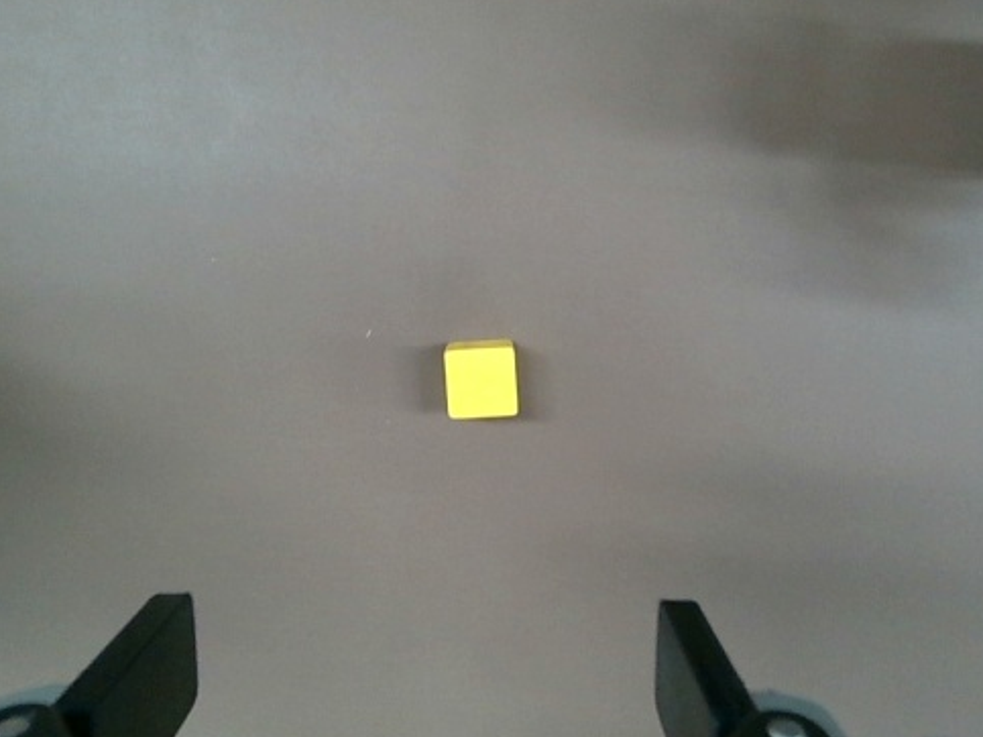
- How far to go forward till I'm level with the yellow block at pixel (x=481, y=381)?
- 15.7 inches
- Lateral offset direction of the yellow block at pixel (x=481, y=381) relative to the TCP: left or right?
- Right
